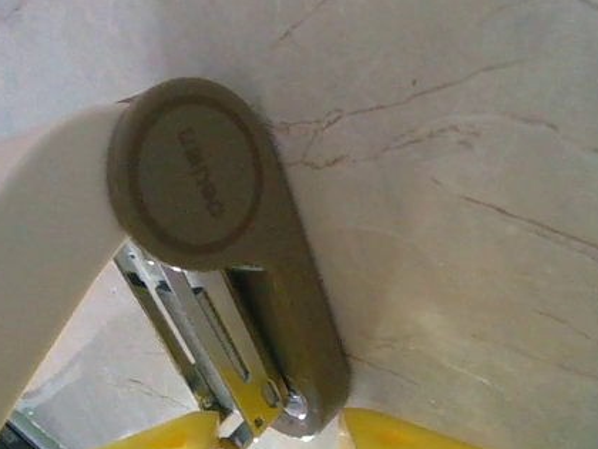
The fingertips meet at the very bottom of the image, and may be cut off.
In the photo, does the metal staple channel at <195, 325> appear to the left of the hand?

yes

How much should the hand move up or down, in its own frame, to line up with the stapler at <221, 225>?

up by 0.038 meters

Compute the lateral displacement of the stapler at <221, 225> from the center of the fingertips.

left by 0.008 meters

